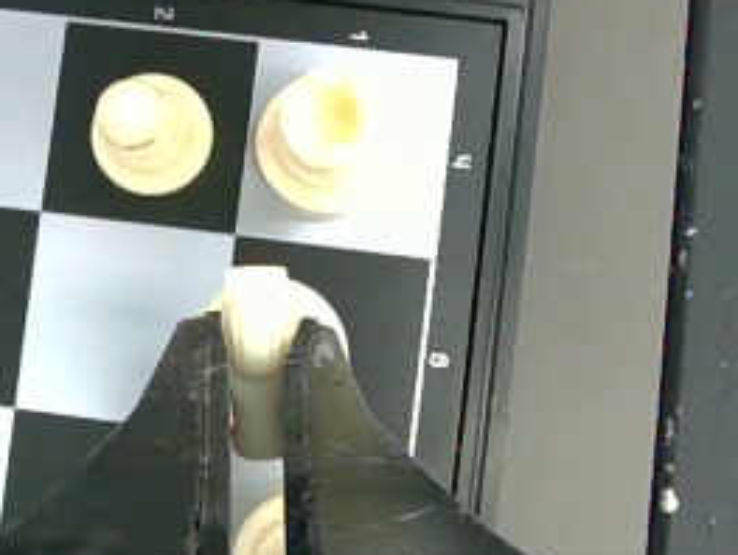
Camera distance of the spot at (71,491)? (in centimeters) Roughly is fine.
It's 9 cm away.
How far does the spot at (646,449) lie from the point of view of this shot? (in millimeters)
About 219 mm.
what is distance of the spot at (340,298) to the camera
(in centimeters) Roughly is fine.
It's roughly 20 cm from the lens.
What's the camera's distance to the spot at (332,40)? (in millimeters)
196 mm.
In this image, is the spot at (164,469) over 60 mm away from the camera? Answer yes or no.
yes
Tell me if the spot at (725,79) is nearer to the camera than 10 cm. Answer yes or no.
no
